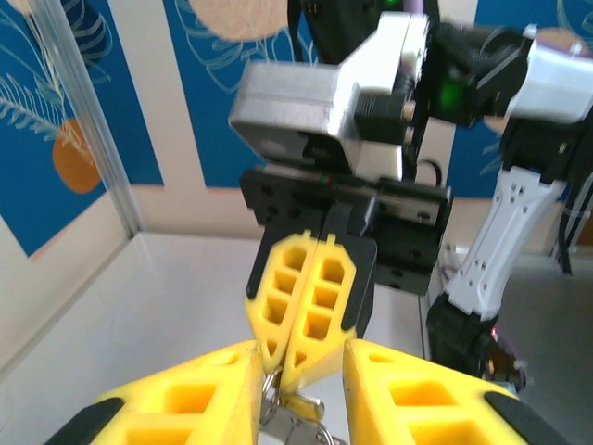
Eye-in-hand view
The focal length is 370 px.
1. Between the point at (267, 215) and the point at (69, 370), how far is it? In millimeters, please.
Looks like 639 mm.
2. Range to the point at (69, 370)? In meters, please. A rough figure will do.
I'd estimate 0.63 m.
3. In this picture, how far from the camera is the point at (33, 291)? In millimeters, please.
That's 714 mm.
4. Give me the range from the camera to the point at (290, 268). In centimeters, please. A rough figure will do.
Its depth is about 17 cm.
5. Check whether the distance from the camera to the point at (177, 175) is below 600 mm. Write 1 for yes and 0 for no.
0
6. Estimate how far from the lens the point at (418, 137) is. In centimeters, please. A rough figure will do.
It's roughly 22 cm from the lens.
